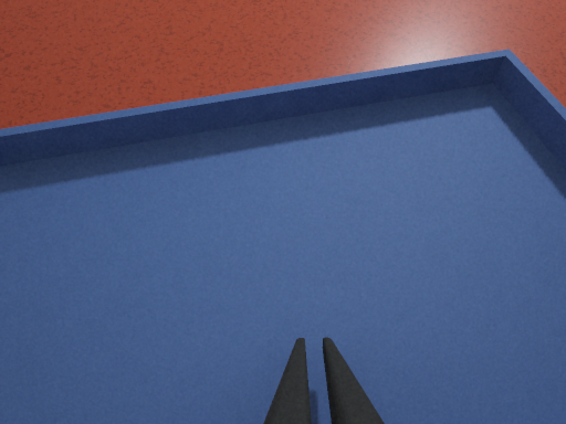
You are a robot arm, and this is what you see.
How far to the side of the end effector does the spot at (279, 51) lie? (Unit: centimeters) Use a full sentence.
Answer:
Lining my fingers up with the spot at (279, 51) takes a sideways move of 1.3 cm left.
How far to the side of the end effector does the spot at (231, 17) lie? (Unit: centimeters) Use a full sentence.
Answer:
Lining my fingers up with the spot at (231, 17) takes a sideways move of 4.5 cm left.
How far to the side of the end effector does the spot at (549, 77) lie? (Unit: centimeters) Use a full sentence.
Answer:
Lining my fingers up with the spot at (549, 77) takes a sideways move of 14.7 cm right.
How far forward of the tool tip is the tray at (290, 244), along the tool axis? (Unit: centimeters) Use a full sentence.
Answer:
In the pointing direction, the distance still to close between the jaws and the tray at (290, 244) is 4.4 cm.
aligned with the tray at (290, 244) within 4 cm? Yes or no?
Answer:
yes
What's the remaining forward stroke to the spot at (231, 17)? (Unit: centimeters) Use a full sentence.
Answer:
Depth-wise, along the approach, the spot at (231, 17) lies in front of the fingers by 20.2 cm.
